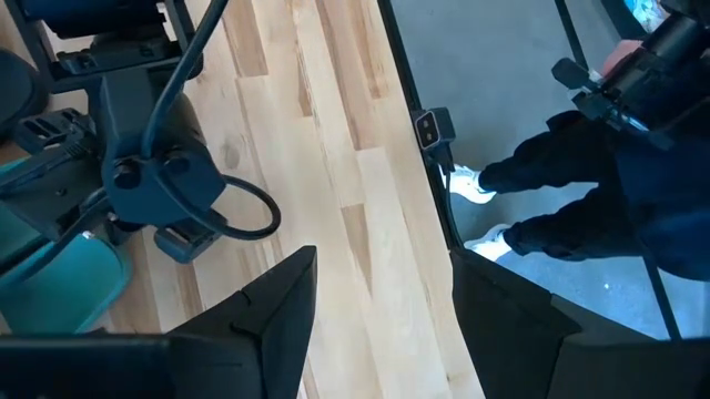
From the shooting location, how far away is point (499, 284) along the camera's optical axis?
7.9 centimetres

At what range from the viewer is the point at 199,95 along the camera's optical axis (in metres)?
0.436

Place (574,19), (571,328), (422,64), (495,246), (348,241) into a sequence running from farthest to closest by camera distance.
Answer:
1. (574,19)
2. (422,64)
3. (495,246)
4. (348,241)
5. (571,328)

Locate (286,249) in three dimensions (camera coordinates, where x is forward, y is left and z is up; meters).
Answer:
(0.434, 0.085, -0.057)

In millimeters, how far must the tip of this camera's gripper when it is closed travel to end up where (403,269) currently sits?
372

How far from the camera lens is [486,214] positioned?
1443 mm

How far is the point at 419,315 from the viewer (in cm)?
46.7

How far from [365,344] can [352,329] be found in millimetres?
25

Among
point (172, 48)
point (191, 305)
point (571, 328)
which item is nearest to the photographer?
point (571, 328)

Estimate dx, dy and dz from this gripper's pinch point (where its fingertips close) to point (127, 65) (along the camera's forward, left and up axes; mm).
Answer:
(85, 136, 94)

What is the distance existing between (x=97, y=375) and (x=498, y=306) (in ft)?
0.229

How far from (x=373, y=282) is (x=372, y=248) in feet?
0.138

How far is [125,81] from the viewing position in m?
0.190

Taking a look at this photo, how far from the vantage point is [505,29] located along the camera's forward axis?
5.577 feet

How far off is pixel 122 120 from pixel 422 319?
40.1 cm

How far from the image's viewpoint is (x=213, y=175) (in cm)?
21.2

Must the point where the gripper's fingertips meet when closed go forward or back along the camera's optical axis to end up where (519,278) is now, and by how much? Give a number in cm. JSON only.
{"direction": "back", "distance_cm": 2.8}

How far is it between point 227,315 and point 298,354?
26mm

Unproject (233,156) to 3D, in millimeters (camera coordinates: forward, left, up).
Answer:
(436, 150, 56)

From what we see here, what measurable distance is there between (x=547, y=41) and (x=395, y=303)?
183.1cm

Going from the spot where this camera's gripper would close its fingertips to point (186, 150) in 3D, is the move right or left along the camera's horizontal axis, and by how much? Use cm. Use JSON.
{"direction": "left", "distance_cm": 10.3}

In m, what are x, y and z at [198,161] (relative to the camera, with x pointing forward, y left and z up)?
(0.200, 0.089, 0.023)

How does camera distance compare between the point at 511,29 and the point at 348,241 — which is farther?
the point at 511,29

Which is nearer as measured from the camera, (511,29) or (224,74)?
(224,74)

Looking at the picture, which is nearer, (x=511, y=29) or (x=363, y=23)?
(x=363, y=23)

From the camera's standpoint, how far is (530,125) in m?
1.631

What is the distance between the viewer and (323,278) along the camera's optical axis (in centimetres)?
44.0
